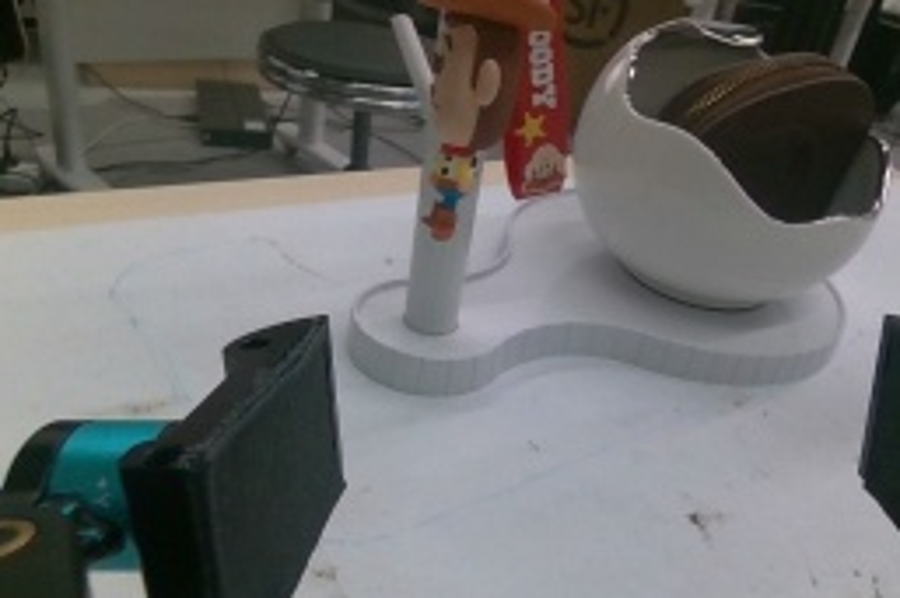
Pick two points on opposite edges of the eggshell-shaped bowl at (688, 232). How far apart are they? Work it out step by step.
True size ≈ 12.8 cm
Edges: (599, 74), (831, 271)
Size in the image = √((831 − 599)² + (271 − 74)²) = 304 px
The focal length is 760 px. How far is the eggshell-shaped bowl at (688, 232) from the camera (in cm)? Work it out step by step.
Depth = focal length × true size / size in the image = 760 × 12.8 / 304 = 32.0 cm
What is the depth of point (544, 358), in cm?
30.1
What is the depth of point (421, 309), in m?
0.272
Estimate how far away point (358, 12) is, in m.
1.874
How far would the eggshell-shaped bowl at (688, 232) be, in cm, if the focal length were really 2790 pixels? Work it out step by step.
Depth = focal length × true size / size in the image = 2790 × 12.8 / 304 = 117.5 cm
